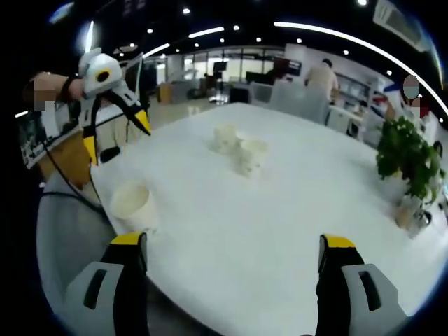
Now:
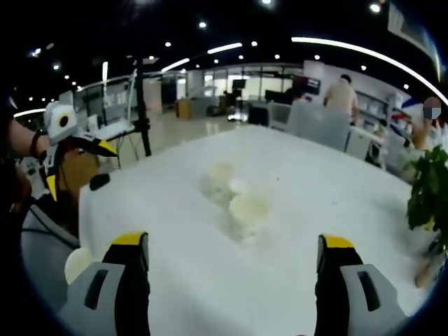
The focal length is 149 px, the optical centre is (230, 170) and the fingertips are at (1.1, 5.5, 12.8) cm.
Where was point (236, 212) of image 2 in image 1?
[246, 148]
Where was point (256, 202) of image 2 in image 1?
[259, 143]
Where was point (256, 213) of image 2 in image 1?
[260, 149]
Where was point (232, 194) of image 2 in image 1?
[239, 141]
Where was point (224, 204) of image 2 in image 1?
[230, 154]
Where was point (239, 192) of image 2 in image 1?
[245, 139]
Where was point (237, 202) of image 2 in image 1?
[246, 142]
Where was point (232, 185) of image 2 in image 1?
[238, 135]
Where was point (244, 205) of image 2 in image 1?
[251, 144]
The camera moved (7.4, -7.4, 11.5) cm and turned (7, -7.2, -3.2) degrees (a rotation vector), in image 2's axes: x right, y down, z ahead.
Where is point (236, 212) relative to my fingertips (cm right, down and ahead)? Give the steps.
Same point in image 1: (246, 148)
Lens distortion: small
Without the rotation = (246, 148) rotated by (-7, 7.2, 3.2) degrees = (266, 168)
Parallax in y = 168 - 212 = -44 px
Pixels from centre = 168 - 170 = -2 px
Depth = (focal length * move down - pixels from centre * move ahead) / parallax = (149 * (-7.4) - (-2) * 11.5) / (-44) = (-1102.6 - (-23)) / (-44) = -1079.6 / (-44) = 24.5 cm
Right of the camera ~ 0.9 cm
Down from the camera ~ 7.1 cm
Offset = (right, down, depth) - fingertips = (0.9, 7.1, 24.5) - (1.1, 5.5, 12.8) = (-0.2, 1.6, 11.7) cm
Is that point where the fingertips would close? no
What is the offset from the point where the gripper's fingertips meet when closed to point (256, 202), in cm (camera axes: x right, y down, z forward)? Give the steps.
Same point in image 1: (259, 143)
Lens distortion: small
Without the rotation = (259, 143) rotated by (-7, 7.2, 3.2) degrees = (279, 163)
Parallax in y = 163 - 202 = -39 px
Pixels from centre = 163 - 170 = -7 px
Depth = (focal length * move down - pixels from centre * move ahead) / parallax = (149 * (-7.4) - (-7) * 11.5) / (-39) = (-1102.6 - (-80.5)) / (-39) = -1022.1 / (-39) = 26.2 cm
Right of the camera ~ 4.6 cm
Down from the camera ~ 5.8 cm
Offset = (right, down, depth) - fingertips = (4.6, 5.8, 26.2) - (1.1, 5.5, 12.8) = (3.5, 0.3, 13.4) cm
Is that point where the fingertips would close? no
